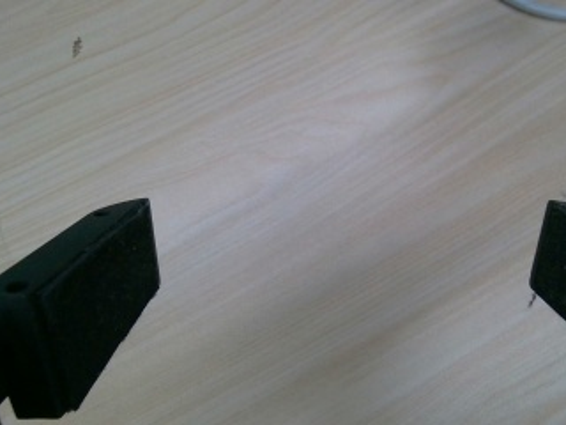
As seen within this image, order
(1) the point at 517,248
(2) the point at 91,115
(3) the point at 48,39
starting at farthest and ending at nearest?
(3) the point at 48,39 → (2) the point at 91,115 → (1) the point at 517,248

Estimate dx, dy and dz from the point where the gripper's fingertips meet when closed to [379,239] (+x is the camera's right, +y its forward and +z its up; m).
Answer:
(0.030, 0.085, -0.012)

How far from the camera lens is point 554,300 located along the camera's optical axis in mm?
80

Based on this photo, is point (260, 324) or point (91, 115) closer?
point (260, 324)

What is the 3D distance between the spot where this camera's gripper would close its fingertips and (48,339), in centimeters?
7.6

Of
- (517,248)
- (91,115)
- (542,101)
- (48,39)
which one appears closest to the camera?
(517,248)

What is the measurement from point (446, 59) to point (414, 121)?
0.155 ft

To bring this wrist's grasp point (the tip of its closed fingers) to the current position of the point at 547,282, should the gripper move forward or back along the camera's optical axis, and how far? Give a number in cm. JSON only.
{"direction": "back", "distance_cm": 2.8}

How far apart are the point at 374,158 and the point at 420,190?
3.1cm

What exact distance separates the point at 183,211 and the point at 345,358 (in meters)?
0.115

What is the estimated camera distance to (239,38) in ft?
0.814

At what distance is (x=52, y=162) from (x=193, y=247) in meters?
0.105

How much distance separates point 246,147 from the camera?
0.223m

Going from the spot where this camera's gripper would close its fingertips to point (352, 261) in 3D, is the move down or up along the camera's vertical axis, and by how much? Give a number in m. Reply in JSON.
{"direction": "down", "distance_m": 0.023}

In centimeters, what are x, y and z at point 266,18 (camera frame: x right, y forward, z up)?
(-1.0, 25.0, 12.6)

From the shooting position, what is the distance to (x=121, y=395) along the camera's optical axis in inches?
7.54

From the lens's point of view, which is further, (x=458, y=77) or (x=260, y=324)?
(x=458, y=77)

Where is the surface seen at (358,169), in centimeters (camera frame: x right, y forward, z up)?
(4.2, 20.9, 2.4)

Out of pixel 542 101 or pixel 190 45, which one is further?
pixel 190 45

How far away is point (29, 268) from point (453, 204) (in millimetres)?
184

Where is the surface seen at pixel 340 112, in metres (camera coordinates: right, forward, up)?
(0.034, 0.221, 0.058)

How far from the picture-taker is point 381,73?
0.739 ft

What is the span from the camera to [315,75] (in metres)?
0.232

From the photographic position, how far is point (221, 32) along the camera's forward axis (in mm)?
252

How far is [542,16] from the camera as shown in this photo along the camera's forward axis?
0.725 ft

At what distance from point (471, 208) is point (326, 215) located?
3.01 inches

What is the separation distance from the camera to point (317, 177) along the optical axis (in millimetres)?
211
